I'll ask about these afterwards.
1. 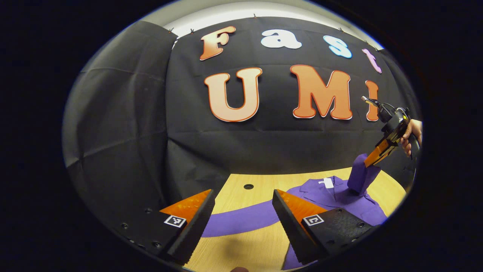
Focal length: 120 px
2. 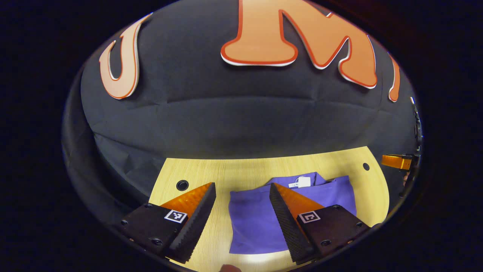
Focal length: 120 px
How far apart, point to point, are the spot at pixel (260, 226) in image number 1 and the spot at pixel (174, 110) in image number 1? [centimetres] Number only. 82.9
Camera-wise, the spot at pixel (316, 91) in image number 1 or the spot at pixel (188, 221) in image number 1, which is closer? spot at pixel (188, 221) in image number 1
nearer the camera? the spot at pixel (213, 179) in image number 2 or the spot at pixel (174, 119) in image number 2 spot at pixel (174, 119) in image number 2
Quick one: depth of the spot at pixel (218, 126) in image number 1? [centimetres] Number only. 68.1
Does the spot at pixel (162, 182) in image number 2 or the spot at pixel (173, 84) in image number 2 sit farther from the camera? spot at pixel (162, 182) in image number 2
